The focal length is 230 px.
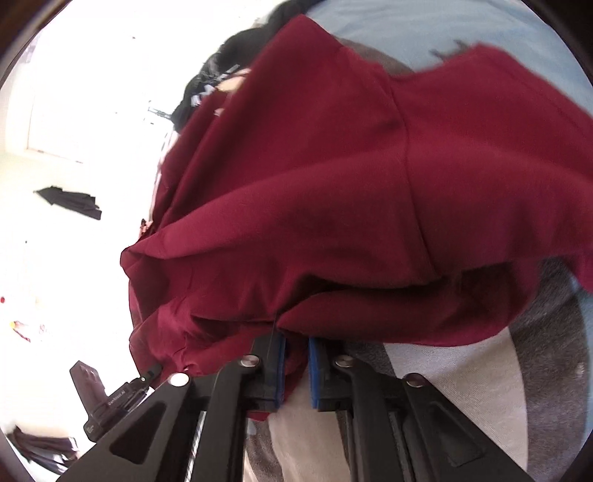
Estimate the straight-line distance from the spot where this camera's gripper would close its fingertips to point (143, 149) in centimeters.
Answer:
253.9

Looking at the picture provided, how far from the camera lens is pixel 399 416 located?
0.186 ft

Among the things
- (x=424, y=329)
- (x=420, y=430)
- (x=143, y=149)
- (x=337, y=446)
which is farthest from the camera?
(x=143, y=149)

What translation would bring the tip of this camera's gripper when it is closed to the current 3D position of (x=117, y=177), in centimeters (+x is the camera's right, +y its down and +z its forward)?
(-201.9, -89.9, 180.7)

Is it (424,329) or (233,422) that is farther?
(424,329)

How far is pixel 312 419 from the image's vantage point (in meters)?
0.14

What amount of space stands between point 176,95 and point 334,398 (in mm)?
1851

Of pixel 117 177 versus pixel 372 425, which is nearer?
pixel 372 425

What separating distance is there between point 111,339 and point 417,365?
6.799ft

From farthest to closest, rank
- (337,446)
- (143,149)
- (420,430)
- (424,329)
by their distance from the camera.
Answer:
(143,149) → (337,446) → (424,329) → (420,430)

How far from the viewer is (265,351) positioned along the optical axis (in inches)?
3.46

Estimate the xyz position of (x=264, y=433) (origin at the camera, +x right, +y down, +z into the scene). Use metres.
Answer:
(-0.027, 0.164, 0.160)

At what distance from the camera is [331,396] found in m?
0.07

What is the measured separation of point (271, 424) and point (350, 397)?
0.14 m

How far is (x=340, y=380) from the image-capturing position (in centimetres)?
7.1

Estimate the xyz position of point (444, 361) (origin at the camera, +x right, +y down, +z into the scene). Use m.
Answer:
(0.079, 0.057, 0.092)

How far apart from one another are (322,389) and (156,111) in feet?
6.49

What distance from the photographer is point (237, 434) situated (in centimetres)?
4.5

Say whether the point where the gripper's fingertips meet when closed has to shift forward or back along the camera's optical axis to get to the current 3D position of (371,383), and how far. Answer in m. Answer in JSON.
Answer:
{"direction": "back", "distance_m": 0.067}

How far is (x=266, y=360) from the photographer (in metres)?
0.08

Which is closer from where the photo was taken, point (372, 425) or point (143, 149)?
point (372, 425)

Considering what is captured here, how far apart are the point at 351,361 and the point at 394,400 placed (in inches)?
0.88

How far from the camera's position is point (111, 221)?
5.777 ft

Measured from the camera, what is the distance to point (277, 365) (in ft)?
0.26

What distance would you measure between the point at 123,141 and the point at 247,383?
2600 millimetres

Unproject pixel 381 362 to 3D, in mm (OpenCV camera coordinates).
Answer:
(50, 63, 115)

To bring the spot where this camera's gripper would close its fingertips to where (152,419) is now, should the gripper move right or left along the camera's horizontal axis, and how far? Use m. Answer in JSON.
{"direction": "left", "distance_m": 0.045}
